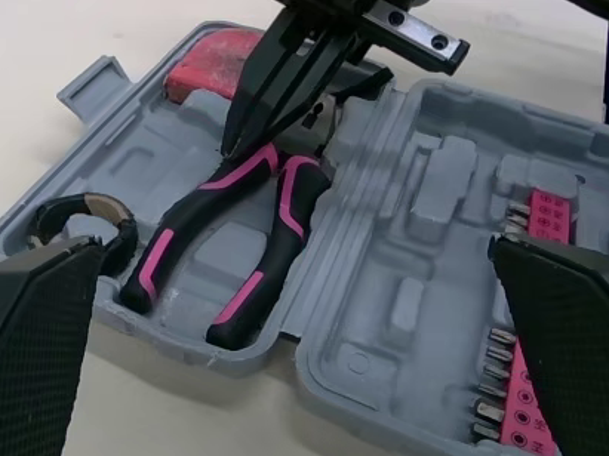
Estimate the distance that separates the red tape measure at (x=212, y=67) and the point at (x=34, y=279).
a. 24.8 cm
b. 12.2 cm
a
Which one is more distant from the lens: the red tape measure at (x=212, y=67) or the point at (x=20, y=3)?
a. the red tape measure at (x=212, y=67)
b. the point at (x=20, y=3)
b
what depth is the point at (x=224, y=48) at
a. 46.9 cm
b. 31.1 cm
b
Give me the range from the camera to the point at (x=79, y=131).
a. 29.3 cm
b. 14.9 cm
a
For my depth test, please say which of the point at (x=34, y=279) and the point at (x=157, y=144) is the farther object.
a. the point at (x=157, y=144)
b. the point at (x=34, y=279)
a
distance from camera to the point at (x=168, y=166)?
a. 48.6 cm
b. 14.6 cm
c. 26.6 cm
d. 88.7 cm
c
